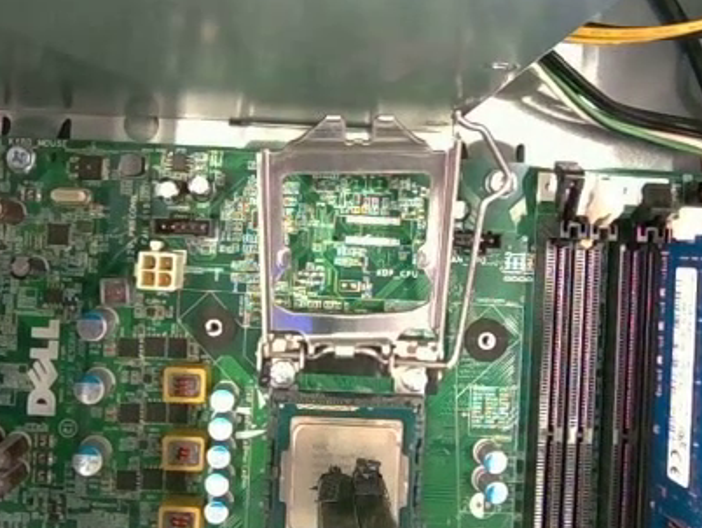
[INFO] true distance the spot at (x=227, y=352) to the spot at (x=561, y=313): 92 mm.
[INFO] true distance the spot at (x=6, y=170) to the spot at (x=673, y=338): 184 mm.
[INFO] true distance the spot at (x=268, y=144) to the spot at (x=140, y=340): 64 mm.
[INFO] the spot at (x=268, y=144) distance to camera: 186 mm.
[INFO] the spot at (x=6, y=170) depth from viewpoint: 185 mm.
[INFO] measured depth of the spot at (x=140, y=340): 189 mm.
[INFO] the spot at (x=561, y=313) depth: 191 mm.
